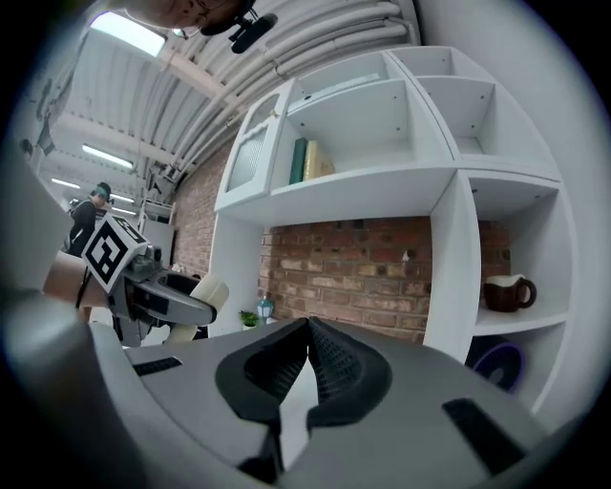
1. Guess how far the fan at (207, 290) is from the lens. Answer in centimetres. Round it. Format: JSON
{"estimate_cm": 16}
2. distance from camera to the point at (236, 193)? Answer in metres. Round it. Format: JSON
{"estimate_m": 0.44}
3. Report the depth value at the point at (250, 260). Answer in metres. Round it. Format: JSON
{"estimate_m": 0.66}
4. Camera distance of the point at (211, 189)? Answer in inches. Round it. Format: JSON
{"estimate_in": 56}
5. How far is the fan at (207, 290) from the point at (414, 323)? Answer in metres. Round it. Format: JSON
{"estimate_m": 0.61}
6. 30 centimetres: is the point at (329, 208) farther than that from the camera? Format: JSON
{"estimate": true}
